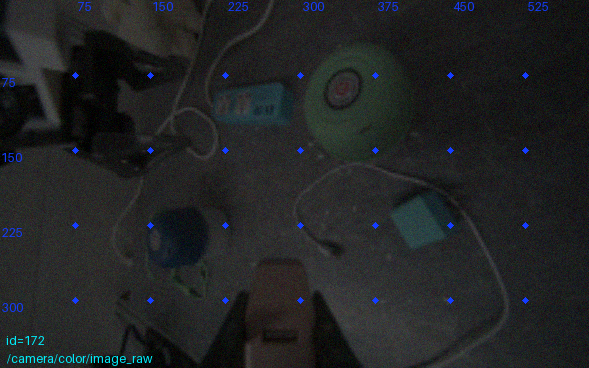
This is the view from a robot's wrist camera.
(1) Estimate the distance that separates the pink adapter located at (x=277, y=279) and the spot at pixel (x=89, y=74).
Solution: 25.8cm
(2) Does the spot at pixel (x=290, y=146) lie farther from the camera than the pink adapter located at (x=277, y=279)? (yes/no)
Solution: Yes
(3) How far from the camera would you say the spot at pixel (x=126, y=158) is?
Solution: 22.7cm
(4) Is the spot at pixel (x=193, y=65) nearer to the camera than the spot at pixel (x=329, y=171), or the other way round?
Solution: The spot at pixel (x=329, y=171)
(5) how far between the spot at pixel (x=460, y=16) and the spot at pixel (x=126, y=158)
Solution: 38.2cm
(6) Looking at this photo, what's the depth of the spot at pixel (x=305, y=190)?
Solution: 30.1cm
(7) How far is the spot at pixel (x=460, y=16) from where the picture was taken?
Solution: 21.3cm
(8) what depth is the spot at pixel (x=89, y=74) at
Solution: 20.0cm
